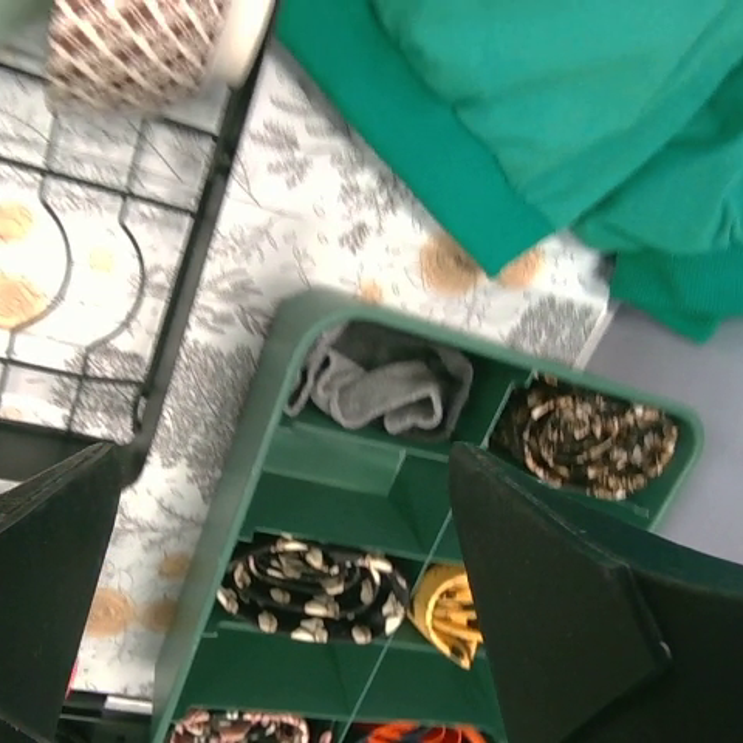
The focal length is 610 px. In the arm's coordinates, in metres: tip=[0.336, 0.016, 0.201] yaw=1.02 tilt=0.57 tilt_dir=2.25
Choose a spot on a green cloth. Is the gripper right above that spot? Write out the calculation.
Green cloth: at (619, 123)
Spot straight below the gripper: (212, 297)
Offset right in the picture ≈ 0.190 m
Offset up in the picture ≈ 0.086 m
Picture right, in the arm's axes = (cos(yaw), sin(yaw)) = (cos(1.02), sin(1.02)) = (0.523, 0.852)
Picture up, in the arm's axes = (-sin(yaw), cos(yaw)) = (-0.852, 0.523)
Move = offset right × picture right + offset up × picture up = 0.190 × (0.523, 0.852) + 0.086 × (-0.852, 0.523) = (0.026, 0.207) m
Goal = tip + move = (0.336, 0.016) + (0.026, 0.207) = (0.362, 0.223) m
Distance to move = √(0.026² + 0.207²) = 0.209 m
Lined up (within 0.02 m)? 0.209 ≥ 0.02, so no
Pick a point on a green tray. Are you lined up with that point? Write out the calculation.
Green tray: at (307, 479)
Spot straight below the gripper: (212, 297)
Offset right in the picture ≈ 0.053 m
Offset up in the picture ≈ -0.115 m
Picture right, in the arm's axes = (cos(yaw), sin(yaw)) = (cos(1.02), sin(1.02)) = (0.523, 0.852)
Picture up, in the arm's axes = (-sin(yaw), cos(yaw)) = (-0.852, 0.523)
Move = offset right × picture right + offset up × picture up = 0.053 × (0.523, 0.852) + (-0.115) × (-0.852, 0.523) = (0.126, -0.015) m
Goal = tip + move = (0.336, 0.016) + (0.126, -0.015) = (0.462, 0.001) m
Distance to move = √(0.126² + (-0.015)²) = 0.127 m
Lined up (within 0.02 m)? 0.127 ≥ 0.02, so no
